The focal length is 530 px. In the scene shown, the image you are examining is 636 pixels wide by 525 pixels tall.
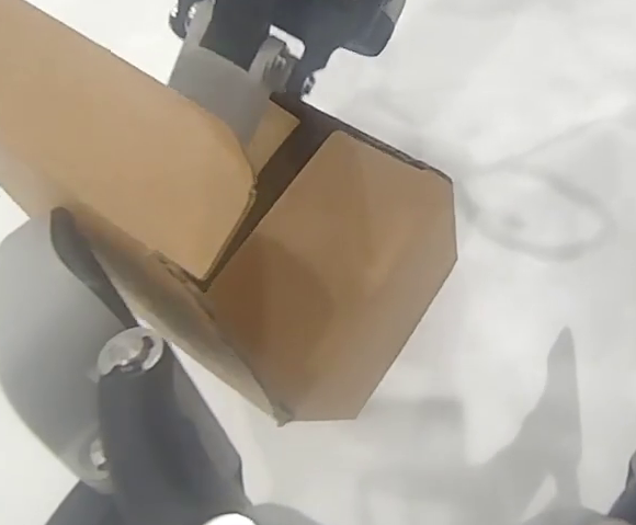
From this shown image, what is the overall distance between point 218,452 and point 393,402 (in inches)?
5.43

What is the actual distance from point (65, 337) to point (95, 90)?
0.046 meters

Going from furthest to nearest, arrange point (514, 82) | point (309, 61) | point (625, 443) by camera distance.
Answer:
point (514, 82), point (625, 443), point (309, 61)

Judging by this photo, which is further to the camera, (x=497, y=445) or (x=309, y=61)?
(x=497, y=445)

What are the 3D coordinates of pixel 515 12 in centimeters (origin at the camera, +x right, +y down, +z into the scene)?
(10.1, -13.0, 24.8)

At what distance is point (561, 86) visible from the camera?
0.231m

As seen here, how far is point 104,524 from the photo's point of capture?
0.289 feet

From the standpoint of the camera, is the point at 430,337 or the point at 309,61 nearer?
the point at 309,61

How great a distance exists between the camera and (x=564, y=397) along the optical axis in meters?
0.197

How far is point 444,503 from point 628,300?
109 millimetres

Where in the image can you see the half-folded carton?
(336, 251)

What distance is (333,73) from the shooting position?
267 mm

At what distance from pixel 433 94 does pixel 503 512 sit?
0.608ft

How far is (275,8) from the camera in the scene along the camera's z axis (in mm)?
113

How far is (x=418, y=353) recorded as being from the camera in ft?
0.713

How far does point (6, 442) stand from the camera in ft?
0.848

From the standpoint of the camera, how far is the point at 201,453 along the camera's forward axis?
0.084 meters

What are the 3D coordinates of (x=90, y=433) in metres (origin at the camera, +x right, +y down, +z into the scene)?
(-0.034, 0.026, 0.089)
